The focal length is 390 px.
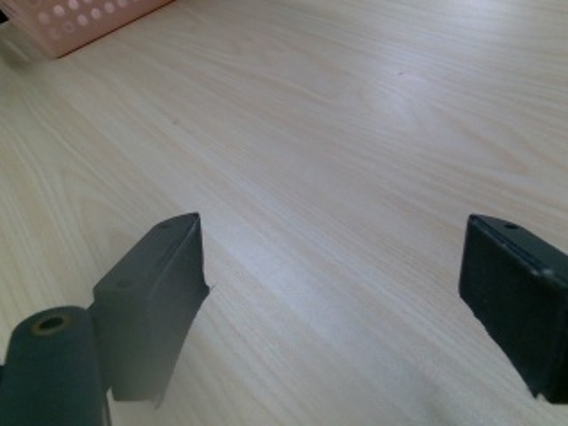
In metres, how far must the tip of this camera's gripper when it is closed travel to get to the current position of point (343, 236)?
0.076

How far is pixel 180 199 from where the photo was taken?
0.743 feet

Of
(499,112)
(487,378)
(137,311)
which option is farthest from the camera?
(499,112)

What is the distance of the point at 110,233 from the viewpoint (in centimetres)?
22.0

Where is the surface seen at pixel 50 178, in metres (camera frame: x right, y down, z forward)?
(-0.158, -0.024, 0.266)

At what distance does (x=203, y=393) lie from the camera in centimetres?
15.2

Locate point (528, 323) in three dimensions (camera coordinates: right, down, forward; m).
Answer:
(0.048, 0.022, 0.074)

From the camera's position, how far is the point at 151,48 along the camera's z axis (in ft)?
1.207

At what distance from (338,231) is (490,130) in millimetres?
108

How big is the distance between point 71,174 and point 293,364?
0.667 feet

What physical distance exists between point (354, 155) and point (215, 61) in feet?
0.567

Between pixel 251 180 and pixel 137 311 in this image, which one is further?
pixel 251 180

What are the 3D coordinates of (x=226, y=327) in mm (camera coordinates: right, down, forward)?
(-25, 50, 169)

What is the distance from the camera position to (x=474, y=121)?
21.9 cm

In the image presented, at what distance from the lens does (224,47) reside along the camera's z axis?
0.340m

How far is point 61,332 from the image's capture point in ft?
0.205

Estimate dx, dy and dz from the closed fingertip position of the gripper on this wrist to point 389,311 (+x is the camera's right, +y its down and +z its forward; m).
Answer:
(0.031, 0.034, 0.046)

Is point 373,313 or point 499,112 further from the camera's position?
point 499,112

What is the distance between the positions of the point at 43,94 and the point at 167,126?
15.7cm

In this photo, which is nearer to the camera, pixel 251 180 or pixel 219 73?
pixel 251 180

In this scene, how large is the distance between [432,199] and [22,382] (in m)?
0.178

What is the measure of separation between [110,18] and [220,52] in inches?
6.28

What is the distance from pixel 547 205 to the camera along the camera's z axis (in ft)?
0.573

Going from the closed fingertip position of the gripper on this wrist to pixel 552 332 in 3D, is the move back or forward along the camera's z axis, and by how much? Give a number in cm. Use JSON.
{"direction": "back", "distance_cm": 4.5}

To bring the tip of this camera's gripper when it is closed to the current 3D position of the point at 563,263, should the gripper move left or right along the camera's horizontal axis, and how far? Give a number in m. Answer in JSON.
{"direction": "right", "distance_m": 0.040}

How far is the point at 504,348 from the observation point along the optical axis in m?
0.082

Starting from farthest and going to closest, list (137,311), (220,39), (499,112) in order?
(220,39) > (499,112) > (137,311)
